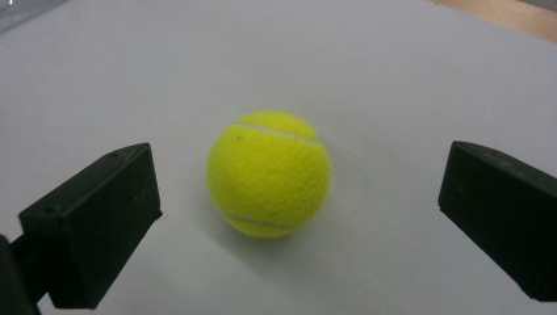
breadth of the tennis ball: 61 mm.
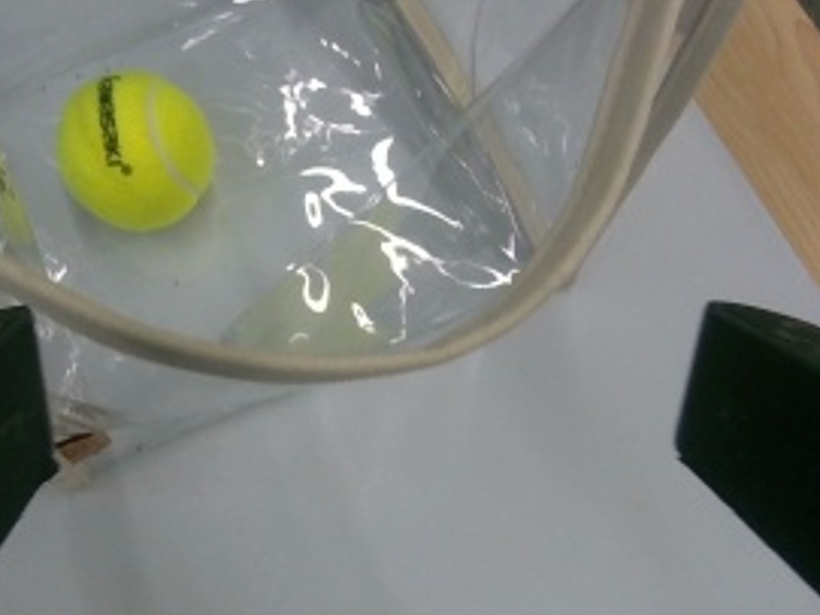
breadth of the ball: 65 mm.
